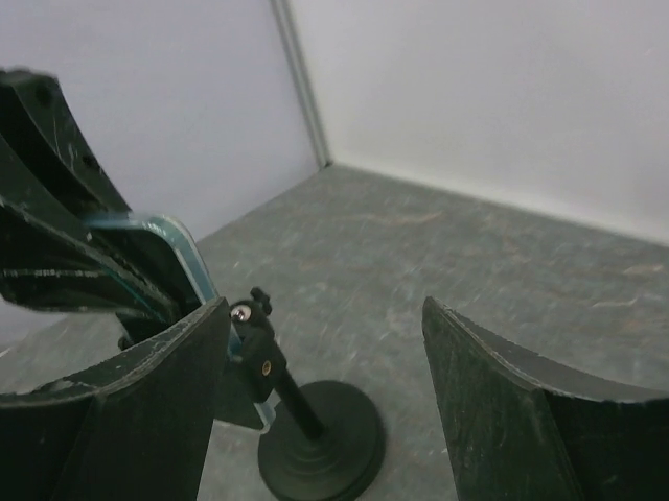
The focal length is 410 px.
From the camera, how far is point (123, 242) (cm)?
The camera is 18.3 cm from point (123, 242).
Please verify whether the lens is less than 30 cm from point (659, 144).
No.
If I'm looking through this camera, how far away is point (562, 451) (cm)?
Estimated at 6.1 cm.
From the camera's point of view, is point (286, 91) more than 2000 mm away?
No.
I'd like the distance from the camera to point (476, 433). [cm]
It's 9.7 cm away.
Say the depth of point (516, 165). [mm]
585 mm, roughly.
